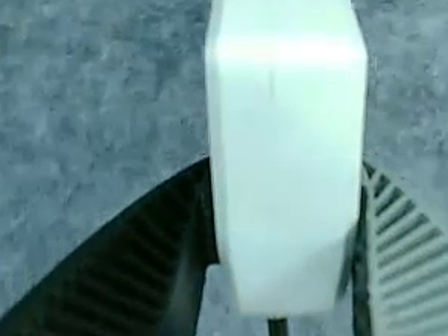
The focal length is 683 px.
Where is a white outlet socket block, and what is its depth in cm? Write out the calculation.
Location: (286, 130)
Edge pixels: (210, 145), (362, 145)
Size in the image = 362 - 210 = 152 px
True size ≈ 2.3 cm
Depth = focal length * true size / size in the image = 683 * 2.3 / 152 = 10.3 cm
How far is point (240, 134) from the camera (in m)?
0.10
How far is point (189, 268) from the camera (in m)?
0.11
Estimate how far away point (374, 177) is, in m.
0.12
